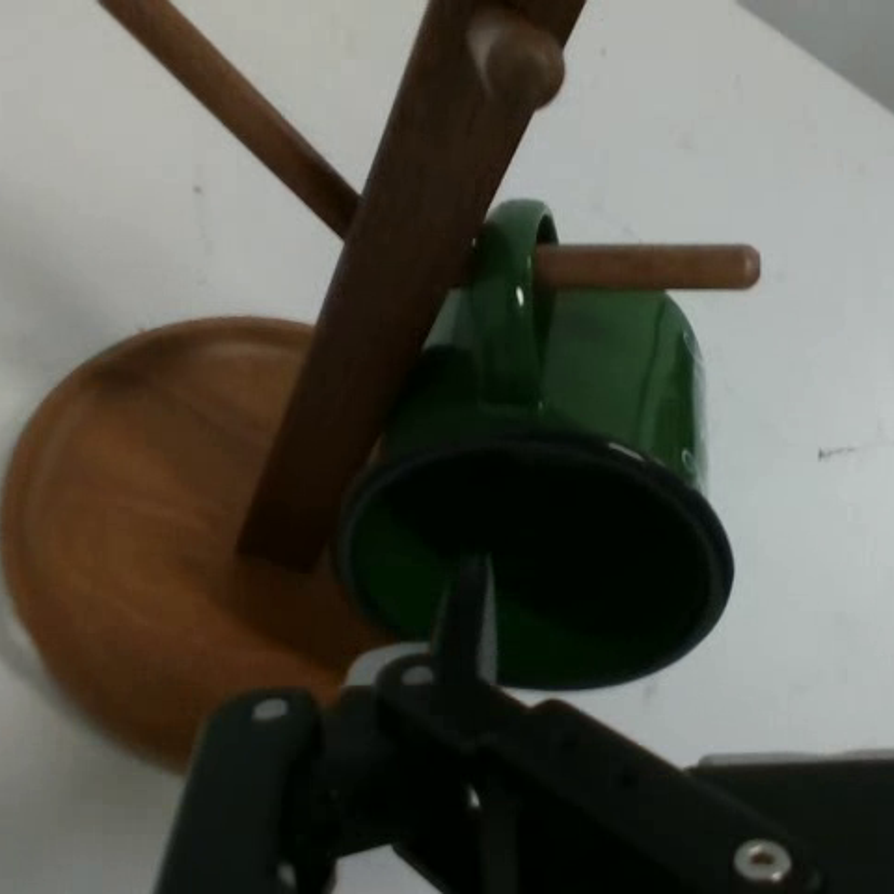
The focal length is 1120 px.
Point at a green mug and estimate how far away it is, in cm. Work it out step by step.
Pixel: (542, 436)
Endpoints: (407, 388), (728, 550)
Apparent size = sqrt((728 - 407)^2 + (550 - 388)^2) = 360 px
Real size ≈ 8.0 cm
Depth = focal length * real size / apparent size = 1120 * 8.0 / 360 = 24.9 cm
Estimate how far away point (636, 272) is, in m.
0.229
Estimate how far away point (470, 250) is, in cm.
22.6
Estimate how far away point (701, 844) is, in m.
0.098
